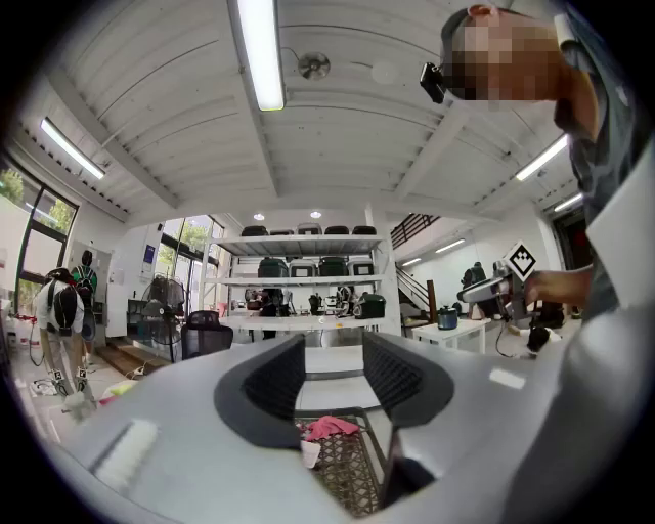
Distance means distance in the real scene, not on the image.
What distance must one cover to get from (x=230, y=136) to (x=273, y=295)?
2.640 m

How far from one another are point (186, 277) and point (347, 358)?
6.076m

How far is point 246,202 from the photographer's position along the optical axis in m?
2.106

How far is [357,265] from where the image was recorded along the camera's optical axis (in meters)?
1.656

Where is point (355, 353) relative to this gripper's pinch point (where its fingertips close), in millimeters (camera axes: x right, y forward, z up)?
(275, 1431, -999)

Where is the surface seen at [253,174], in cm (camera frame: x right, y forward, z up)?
(-106.0, 184.0, 117.2)

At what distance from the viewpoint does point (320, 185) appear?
2.193 metres

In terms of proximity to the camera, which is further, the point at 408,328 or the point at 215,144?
the point at 408,328

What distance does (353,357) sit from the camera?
1437 millimetres

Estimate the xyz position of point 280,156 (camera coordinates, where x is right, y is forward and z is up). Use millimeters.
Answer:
(-598, 1620, 1256)

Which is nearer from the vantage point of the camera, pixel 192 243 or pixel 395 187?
pixel 395 187

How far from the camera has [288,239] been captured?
1466 millimetres

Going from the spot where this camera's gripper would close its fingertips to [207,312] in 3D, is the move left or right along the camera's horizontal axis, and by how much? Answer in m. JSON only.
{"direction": "left", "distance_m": 1.087}

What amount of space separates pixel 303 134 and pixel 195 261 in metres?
6.229

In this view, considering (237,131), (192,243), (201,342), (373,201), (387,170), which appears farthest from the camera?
(192,243)

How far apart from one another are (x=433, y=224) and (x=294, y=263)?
4.636 meters

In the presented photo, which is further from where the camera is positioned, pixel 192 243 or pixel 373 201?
pixel 192 243

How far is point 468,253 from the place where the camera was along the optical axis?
12.954 ft

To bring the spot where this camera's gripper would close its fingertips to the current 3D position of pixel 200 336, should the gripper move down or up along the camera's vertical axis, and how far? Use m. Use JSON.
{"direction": "down", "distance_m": 0.607}

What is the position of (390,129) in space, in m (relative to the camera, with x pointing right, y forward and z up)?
(0.654, 1.313, 1.412)

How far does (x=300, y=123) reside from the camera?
1240 mm

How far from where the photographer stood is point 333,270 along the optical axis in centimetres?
160.7

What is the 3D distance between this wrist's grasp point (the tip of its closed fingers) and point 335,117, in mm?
1824

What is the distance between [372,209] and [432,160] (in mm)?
1049

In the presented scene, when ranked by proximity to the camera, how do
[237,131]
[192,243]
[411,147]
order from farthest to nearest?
[192,243]
[411,147]
[237,131]

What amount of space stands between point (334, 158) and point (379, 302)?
5.840ft

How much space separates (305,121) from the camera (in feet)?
4.013
